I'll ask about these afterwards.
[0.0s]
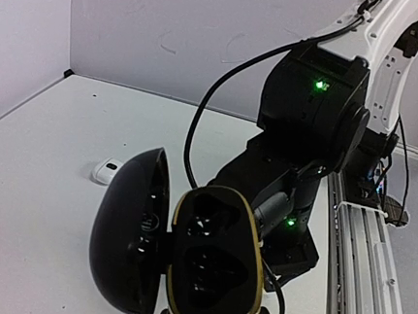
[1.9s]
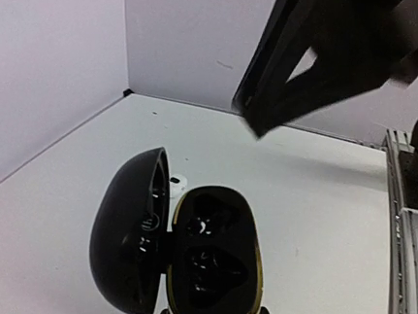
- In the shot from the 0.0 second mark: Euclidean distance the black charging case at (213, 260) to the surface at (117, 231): 2.5 centimetres
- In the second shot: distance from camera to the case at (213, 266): 8.0 centimetres
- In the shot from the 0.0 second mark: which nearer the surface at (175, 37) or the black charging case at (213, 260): the black charging case at (213, 260)
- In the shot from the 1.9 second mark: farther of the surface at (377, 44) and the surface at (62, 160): the surface at (62, 160)
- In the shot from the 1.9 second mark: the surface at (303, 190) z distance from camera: 58.4 centimetres
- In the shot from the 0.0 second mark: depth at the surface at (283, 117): 25.8 centimetres
